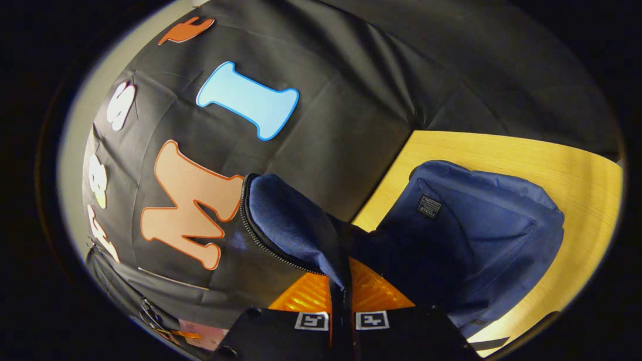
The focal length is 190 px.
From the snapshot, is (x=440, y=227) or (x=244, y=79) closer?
(x=440, y=227)

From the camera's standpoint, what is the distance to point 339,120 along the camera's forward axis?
463 millimetres

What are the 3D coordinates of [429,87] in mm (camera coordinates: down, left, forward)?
(-338, -331, 442)

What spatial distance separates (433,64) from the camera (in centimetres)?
39.5

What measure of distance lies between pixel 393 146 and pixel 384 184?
13.5 cm

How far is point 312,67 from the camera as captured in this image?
1.341 feet

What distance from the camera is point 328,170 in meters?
0.496

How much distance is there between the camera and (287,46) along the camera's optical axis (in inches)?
14.90

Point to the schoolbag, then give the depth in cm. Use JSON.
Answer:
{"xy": [471, 228], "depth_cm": 17.1}

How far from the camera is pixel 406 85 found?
17.66 inches

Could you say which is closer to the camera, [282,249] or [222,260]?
[282,249]

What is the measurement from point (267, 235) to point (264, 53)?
520mm

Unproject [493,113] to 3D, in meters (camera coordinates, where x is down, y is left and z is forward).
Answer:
(-0.272, -0.586, 0.393)

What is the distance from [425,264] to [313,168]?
367 mm

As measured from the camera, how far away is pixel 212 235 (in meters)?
0.435

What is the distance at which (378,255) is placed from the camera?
191mm

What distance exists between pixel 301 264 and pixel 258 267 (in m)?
0.516

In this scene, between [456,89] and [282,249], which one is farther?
[456,89]
